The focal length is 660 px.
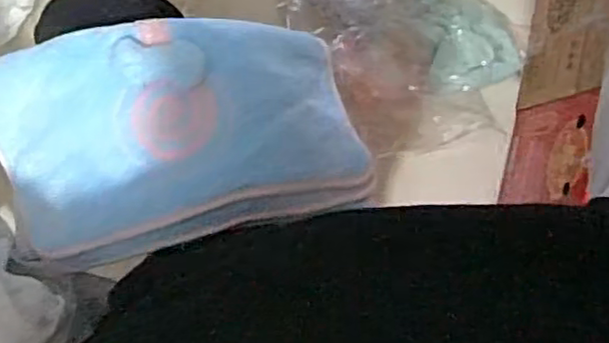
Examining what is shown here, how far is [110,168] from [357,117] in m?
0.45

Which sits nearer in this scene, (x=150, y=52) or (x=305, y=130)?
(x=150, y=52)

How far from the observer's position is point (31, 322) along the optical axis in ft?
1.58

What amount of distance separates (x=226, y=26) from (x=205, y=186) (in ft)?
0.44

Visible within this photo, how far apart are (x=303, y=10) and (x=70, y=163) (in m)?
0.44

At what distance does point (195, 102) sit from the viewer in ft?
1.68

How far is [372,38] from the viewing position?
0.84 meters

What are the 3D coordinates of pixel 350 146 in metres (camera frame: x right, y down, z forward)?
(0.040, -0.022, 0.576)

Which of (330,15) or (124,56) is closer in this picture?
(124,56)

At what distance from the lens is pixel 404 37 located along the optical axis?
2.794 ft

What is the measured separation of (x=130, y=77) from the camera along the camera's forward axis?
494 mm

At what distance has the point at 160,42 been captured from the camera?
0.50 metres

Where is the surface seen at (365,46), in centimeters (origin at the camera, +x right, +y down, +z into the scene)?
(7.7, -16.0, 84.3)

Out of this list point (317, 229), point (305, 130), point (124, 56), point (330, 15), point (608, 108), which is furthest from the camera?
point (330, 15)

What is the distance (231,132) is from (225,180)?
0.126ft

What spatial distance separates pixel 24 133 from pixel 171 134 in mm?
121

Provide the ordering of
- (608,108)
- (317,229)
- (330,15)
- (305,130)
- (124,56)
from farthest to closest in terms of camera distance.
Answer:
(330,15)
(305,130)
(124,56)
(317,229)
(608,108)

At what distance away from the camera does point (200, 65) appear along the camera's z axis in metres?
0.51

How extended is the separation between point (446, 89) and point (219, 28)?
0.43m

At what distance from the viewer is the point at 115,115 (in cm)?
50.0

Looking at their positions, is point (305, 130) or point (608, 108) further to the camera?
point (305, 130)

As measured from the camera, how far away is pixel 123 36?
50.6cm

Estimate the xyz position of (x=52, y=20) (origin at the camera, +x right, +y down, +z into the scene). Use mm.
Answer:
(-223, -134, 578)
